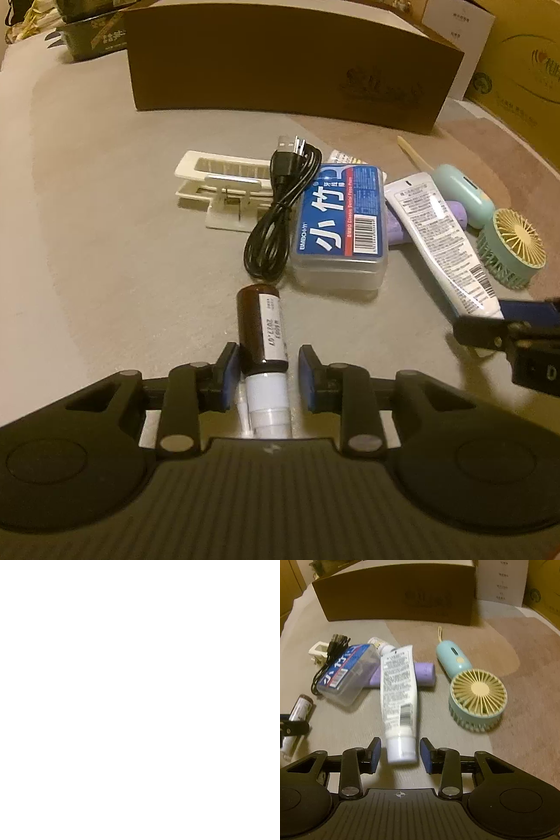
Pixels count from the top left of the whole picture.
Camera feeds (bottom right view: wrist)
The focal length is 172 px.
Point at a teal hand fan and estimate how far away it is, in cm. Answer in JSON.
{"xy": [476, 695], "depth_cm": 15.9}
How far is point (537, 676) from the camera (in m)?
0.198
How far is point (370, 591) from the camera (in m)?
0.281
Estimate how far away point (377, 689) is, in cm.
22.4
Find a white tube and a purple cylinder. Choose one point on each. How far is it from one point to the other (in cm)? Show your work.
White tube: pixel (400, 698), depth ~ 15.8 cm
Purple cylinder: pixel (424, 675), depth ~ 19.5 cm
Gap across the image ~ 3.9 cm
Depth gap = 19.5 - 15.8 = 3.7 cm
Total distance = sqrt(gap across the image**2 + depth gap**2) = sqrt(3.9**2 + 3.7**2) = 5.4 cm
